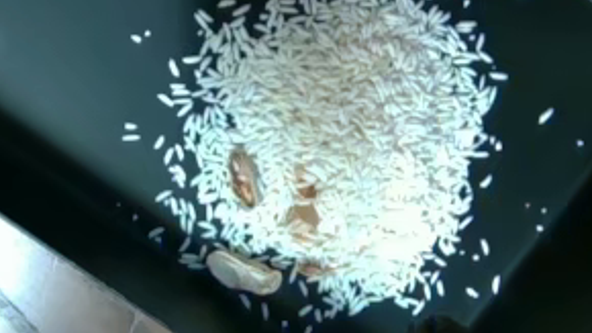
Next, the distance between the surface at (456, 223) and the surface at (186, 246). Measure in cm. Roughly is fine. Answer: distance from the surface at (456, 223) to the surface at (186, 246) is roughly 10 centimetres
how far away is the surface at (527, 88) from the camera in this shot
Measure in cm. Roughly is fine. Answer: By my estimate, the surface at (527, 88) is 26 centimetres from the camera.
At what distance from the camera does the surface at (221, 107) appear, in cm? Roughly is fine. Answer: The image puts the surface at (221, 107) at a depth of 23 centimetres.
Distance from the surface at (311, 266) to the surface at (125, 150), in cm? Roughly is fine. Answer: Measured in 3D, the distance from the surface at (125, 150) to the surface at (311, 266) is 8 centimetres.
Let me check the distance from the surface at (527, 88) to the surface at (327, 307). Measure in cm. Roughly is fine. Answer: Going straight from the surface at (527, 88) to the surface at (327, 307) covers 11 centimetres.
